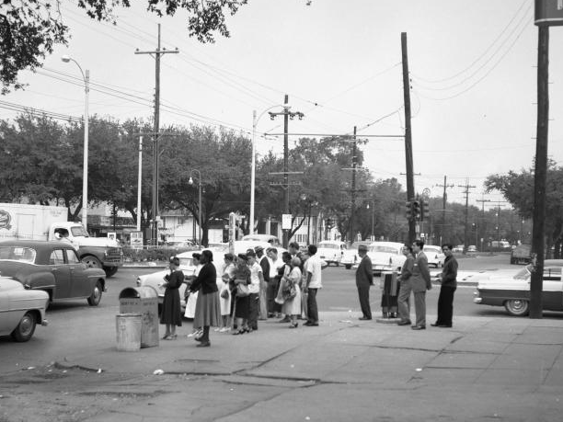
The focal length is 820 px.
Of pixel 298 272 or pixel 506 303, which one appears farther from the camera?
pixel 506 303

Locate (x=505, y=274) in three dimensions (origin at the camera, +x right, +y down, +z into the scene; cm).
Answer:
(650, 184, 2378)

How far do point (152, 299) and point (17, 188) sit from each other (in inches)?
1508

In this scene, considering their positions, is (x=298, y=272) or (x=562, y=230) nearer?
(x=298, y=272)

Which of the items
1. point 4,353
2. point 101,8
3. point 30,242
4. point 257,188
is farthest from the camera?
point 257,188

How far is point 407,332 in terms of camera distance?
52.9 feet

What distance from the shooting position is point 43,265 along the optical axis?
20.5m

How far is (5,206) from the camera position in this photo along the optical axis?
126 feet

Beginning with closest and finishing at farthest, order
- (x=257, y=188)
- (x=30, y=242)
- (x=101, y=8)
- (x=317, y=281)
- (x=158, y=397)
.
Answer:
1. (x=158, y=397)
2. (x=101, y=8)
3. (x=317, y=281)
4. (x=30, y=242)
5. (x=257, y=188)

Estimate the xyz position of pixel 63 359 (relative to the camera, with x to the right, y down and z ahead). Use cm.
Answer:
(-353, 242, 1321)

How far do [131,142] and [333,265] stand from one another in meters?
17.9

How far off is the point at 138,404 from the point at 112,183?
4593 cm

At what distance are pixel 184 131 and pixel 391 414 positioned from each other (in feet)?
185

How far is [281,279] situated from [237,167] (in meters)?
45.7

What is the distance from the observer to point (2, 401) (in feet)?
31.1

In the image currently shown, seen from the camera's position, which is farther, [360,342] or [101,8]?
[360,342]

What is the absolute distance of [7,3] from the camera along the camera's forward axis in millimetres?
11235

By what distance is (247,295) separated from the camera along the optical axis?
16.1 metres

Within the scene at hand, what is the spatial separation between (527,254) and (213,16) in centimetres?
5569

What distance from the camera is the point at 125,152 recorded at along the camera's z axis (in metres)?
54.1

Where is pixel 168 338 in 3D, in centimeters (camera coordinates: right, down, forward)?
(-215, 243, 1552)

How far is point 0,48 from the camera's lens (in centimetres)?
1169

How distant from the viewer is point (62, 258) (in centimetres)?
2113
